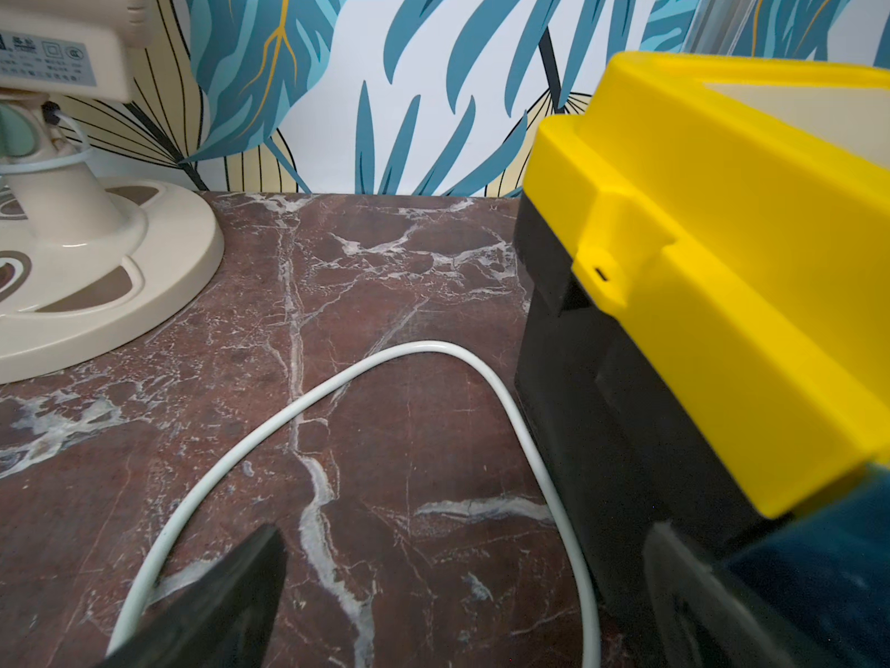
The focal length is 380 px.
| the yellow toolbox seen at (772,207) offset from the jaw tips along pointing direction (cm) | 2 |
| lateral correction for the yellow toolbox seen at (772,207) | right |
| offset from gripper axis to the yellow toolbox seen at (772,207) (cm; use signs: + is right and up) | 6, 7 |
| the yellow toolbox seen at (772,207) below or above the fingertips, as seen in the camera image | above |
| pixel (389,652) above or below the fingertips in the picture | below |
